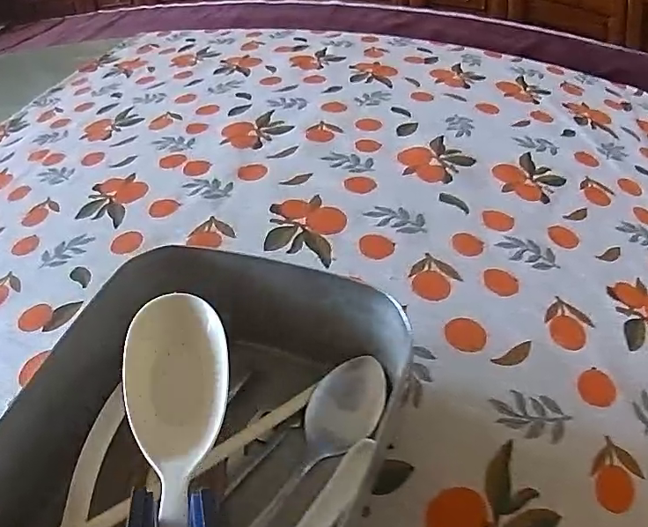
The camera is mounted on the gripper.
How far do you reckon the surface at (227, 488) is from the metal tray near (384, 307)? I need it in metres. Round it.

0.09 metres.

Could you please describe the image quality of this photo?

Slightly soft, but clear enough

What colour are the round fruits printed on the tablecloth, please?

The printed fruits are orange.

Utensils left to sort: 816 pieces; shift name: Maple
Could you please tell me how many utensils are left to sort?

There are 816 pieces left to sort.

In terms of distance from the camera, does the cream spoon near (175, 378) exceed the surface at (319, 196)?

No.

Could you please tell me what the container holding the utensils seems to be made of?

The container seems to be made of metal.

